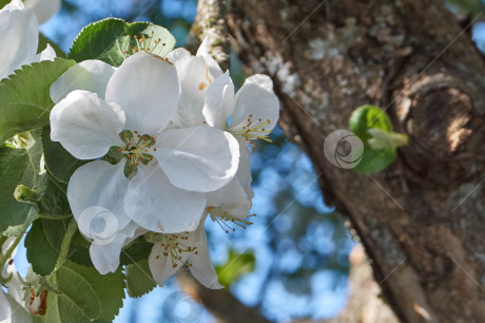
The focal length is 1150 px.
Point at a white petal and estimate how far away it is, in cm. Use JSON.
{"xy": [197, 157], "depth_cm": 26.5}
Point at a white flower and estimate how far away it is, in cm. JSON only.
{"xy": [143, 151], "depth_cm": 26.9}
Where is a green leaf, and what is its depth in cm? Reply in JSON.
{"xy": [0, 126], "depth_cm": 26.2}
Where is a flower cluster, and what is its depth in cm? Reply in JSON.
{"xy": [41, 162], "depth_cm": 27.4}
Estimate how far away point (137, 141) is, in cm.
26.9
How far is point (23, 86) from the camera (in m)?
0.266
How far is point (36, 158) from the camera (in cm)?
27.5
